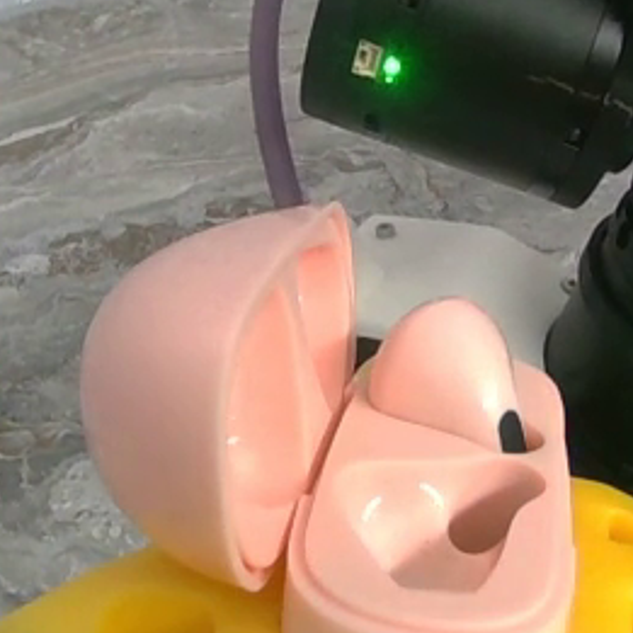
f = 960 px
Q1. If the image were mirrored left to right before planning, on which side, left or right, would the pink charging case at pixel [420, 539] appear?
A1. left

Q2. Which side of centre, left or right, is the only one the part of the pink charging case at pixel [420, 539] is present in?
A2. right

